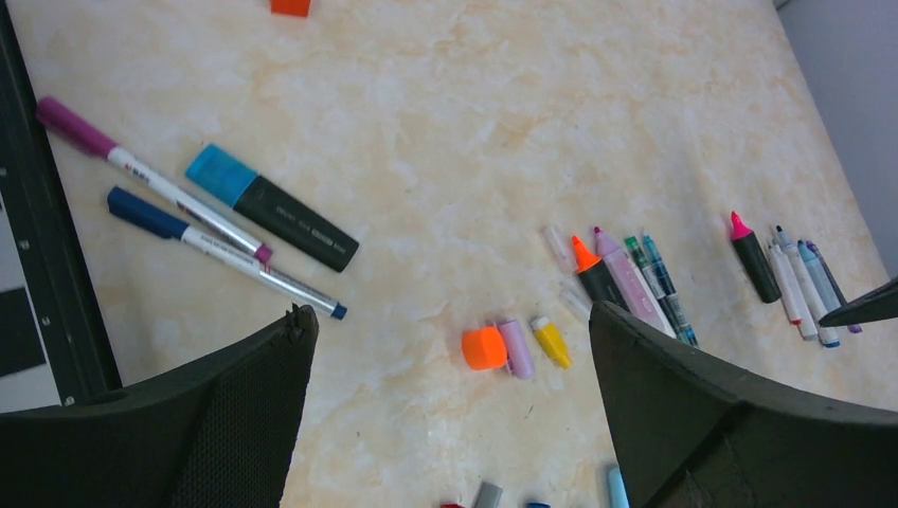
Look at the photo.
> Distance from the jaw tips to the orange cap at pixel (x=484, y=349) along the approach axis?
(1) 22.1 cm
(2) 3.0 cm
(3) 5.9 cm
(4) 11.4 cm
3
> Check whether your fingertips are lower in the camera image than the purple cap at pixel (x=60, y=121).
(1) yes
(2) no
1
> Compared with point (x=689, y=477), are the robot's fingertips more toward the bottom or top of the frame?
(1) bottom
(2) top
2
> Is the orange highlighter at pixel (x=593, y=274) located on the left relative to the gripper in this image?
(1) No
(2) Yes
1
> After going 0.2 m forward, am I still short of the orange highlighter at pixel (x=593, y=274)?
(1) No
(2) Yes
1
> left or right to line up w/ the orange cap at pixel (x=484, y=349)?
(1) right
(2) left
1
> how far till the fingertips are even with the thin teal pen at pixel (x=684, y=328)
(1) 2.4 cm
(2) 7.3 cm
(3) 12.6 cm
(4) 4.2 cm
3
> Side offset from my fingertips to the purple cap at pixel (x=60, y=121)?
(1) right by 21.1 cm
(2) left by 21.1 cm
2
